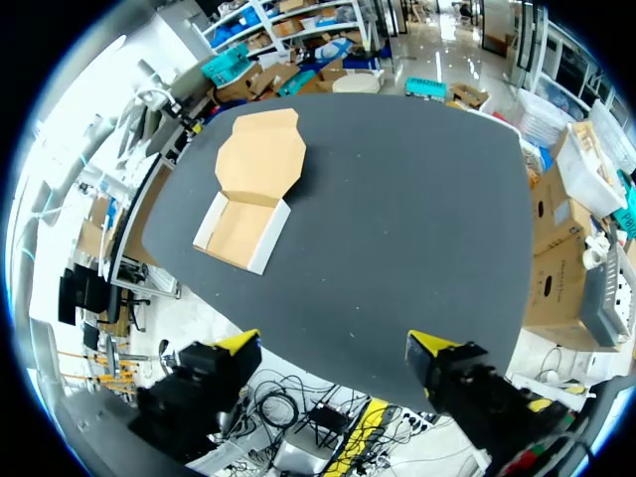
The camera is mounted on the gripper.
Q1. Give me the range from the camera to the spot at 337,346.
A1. The depth is 0.306 m.

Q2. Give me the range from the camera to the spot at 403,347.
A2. The depth is 0.279 m.

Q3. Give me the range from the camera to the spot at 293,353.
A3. The depth is 0.320 m.

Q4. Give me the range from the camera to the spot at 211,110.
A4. The depth is 1.588 m.

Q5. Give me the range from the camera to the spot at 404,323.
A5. The depth is 0.290 m.

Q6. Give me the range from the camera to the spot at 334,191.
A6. The depth is 0.391 m.

